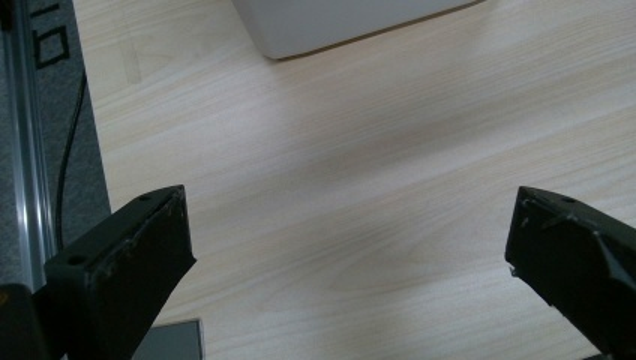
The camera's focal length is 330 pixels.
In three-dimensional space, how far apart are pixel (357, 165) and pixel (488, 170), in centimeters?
Approx. 7.2 cm
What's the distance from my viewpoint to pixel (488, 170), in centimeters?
Approx. 17.9 cm
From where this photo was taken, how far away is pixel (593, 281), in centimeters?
Approx. 6.7 cm
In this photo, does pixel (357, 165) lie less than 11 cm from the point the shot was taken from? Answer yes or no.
No
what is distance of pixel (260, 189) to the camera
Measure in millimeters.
Approx. 190 mm
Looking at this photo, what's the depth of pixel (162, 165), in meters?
Approx. 0.199 m
